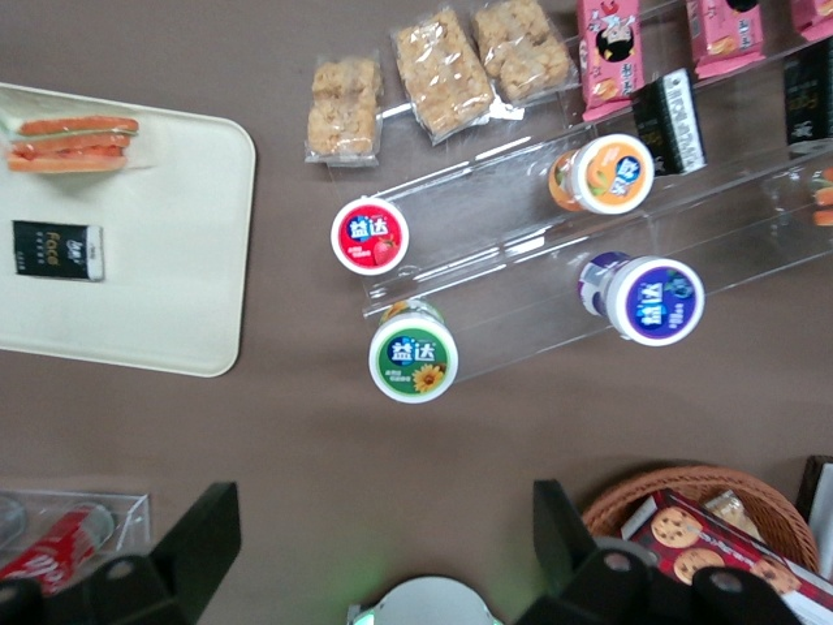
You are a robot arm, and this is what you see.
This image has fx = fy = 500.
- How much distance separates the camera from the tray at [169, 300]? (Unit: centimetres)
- I'd estimate 52.8 cm.
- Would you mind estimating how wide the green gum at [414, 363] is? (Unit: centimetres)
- Looks like 5.7 cm.
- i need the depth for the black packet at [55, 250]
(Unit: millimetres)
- Looks like 488 mm.
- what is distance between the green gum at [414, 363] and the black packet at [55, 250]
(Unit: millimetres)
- roughly 410 mm
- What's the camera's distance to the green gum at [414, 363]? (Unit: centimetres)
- I'd estimate 30.7 cm.
